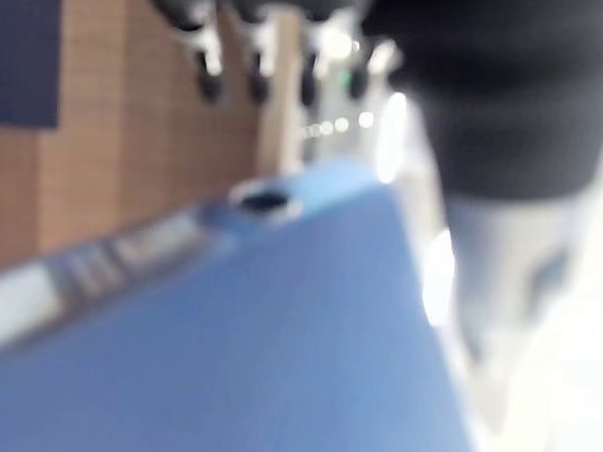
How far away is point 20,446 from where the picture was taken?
3.32 inches

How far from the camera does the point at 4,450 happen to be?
82mm

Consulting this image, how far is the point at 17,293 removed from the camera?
10.3 cm

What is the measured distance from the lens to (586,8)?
0.327 feet

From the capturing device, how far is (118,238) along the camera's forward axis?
137 millimetres

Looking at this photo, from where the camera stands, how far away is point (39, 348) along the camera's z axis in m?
0.092

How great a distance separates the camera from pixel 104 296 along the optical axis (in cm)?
10.8
